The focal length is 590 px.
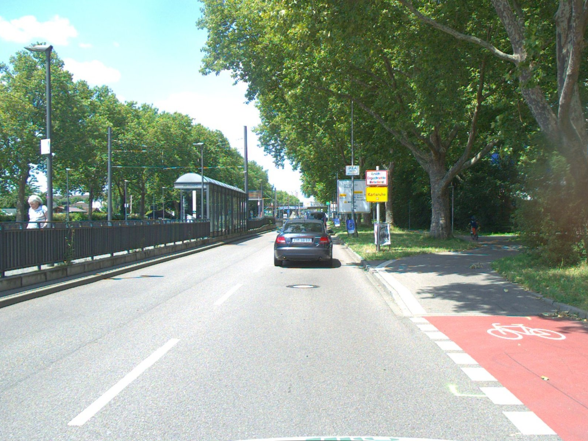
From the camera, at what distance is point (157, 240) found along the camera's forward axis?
69.0ft

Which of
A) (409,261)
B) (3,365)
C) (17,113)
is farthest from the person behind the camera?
(17,113)

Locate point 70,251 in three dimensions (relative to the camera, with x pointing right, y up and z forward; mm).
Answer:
(-4968, -666, 13469)

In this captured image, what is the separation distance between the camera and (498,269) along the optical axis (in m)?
15.0

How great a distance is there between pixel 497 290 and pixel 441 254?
11471 mm

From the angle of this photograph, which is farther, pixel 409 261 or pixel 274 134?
pixel 274 134

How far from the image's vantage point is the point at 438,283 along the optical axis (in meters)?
12.9

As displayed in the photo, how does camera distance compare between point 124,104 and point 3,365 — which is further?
point 124,104

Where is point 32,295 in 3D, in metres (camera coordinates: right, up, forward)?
(-4.59, -1.25, 10.64)

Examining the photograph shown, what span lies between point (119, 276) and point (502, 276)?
30.4 feet

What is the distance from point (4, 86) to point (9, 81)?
6.98m

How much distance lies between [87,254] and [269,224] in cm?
5229

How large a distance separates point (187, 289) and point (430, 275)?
5.90 metres

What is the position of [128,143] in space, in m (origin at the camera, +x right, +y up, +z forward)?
(-21.05, 9.36, 76.65)

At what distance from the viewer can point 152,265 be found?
1815cm

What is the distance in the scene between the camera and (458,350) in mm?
6847

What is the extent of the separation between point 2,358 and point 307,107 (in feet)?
166

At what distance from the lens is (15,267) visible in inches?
446

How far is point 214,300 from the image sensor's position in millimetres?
11032

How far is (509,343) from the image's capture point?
7233mm

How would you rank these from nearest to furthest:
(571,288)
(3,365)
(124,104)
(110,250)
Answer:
1. (3,365)
2. (571,288)
3. (110,250)
4. (124,104)

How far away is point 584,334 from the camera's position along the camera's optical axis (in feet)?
25.5
